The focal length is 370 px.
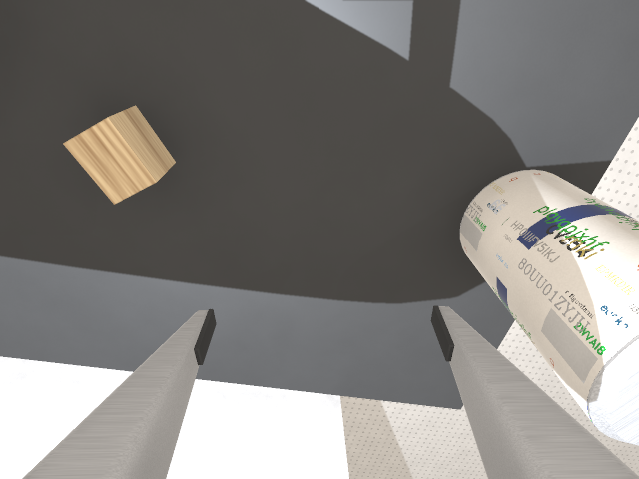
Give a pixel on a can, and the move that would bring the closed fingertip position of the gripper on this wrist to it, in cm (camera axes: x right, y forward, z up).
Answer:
(566,285), offset (8.9, 0.3, 1.0)

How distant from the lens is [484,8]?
170mm

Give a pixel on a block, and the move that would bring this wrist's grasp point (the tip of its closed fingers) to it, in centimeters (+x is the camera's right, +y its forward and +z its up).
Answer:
(121, 154), offset (-8.8, 3.0, 6.4)

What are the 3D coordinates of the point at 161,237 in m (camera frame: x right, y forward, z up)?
(-0.092, 0.218, 0.001)

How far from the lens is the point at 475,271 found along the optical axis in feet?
0.788

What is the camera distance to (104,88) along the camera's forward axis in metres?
0.179

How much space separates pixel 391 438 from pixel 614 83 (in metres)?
1.588

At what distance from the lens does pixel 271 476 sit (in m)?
0.558

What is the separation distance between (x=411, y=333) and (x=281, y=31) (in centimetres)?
20.4

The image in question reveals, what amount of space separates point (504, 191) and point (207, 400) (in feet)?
2.015

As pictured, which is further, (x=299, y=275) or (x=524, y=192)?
(x=299, y=275)

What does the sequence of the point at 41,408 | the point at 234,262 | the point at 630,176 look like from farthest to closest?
the point at 630,176 → the point at 41,408 → the point at 234,262

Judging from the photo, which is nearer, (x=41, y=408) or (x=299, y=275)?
(x=299, y=275)

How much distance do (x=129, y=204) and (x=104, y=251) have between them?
3.7 cm

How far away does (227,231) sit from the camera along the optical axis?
0.716ft

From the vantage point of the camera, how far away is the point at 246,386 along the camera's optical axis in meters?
0.685

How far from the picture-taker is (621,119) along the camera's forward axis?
197 mm

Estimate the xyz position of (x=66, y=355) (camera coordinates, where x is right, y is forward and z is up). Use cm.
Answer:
(-17.6, 25.9, -8.1)

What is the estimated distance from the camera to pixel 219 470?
0.549m
